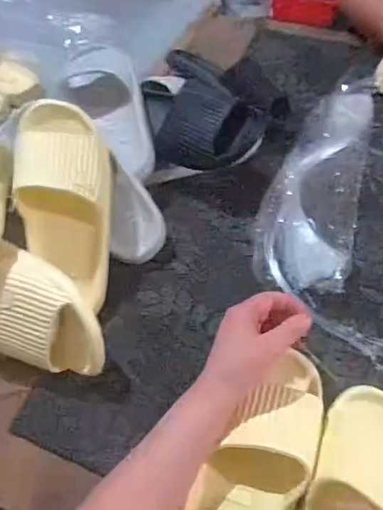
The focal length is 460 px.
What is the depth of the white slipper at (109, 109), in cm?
67.0
